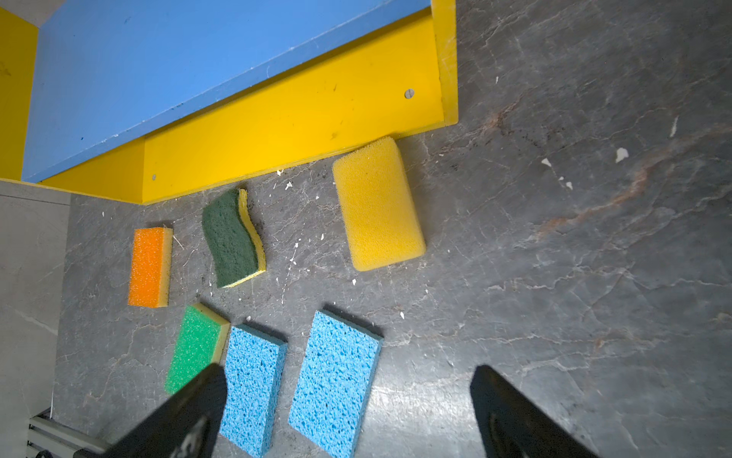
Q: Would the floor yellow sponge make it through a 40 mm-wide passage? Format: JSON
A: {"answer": false}
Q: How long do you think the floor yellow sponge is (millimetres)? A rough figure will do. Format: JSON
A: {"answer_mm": 112}
